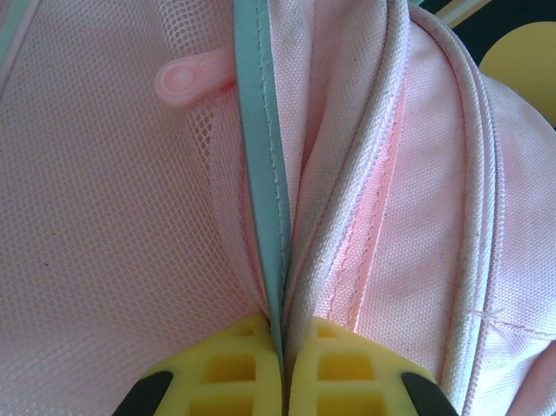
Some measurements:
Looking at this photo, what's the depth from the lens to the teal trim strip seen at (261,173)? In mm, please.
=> About 84 millimeters.
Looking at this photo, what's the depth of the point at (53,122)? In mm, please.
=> About 116 millimeters.
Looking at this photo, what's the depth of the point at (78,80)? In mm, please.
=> About 119 millimeters.
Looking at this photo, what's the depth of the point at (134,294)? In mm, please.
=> About 108 millimeters.
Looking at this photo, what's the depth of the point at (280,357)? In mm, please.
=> About 70 millimeters.
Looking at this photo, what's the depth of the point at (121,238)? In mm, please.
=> About 111 millimeters.
